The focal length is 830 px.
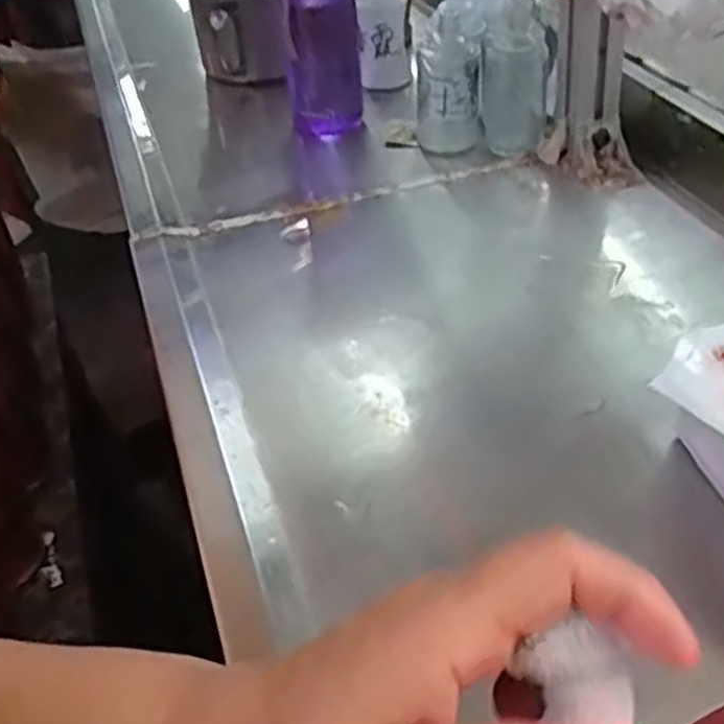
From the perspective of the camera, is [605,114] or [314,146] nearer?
[605,114]

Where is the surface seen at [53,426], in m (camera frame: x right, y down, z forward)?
(-0.272, 0.058, 0.755)

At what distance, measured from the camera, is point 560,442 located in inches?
18.81

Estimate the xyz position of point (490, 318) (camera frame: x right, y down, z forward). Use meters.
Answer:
(0.122, -0.041, 0.781)

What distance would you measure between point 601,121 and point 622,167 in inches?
1.66

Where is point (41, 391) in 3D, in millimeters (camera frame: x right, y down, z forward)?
(-283, 26, 757)

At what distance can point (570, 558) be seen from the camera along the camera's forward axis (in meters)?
0.21

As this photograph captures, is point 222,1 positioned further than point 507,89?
Yes

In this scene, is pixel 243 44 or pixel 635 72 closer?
pixel 635 72

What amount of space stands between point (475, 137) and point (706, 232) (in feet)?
0.76

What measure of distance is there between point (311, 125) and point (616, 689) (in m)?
0.67

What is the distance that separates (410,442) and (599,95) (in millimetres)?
372

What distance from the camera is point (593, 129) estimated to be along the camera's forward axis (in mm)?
691

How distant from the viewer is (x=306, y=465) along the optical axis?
47.8 cm

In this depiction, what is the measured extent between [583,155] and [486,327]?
18.1 cm

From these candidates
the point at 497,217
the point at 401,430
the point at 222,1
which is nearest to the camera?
the point at 401,430

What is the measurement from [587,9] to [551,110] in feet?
0.33

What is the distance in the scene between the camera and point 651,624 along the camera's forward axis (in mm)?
207

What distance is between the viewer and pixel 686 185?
0.71 m

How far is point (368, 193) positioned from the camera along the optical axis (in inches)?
27.76

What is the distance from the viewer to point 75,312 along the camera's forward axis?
1624 mm

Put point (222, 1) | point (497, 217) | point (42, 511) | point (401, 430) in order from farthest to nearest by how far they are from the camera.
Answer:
point (222, 1), point (497, 217), point (42, 511), point (401, 430)

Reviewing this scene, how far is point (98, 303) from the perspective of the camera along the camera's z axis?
5.350 feet
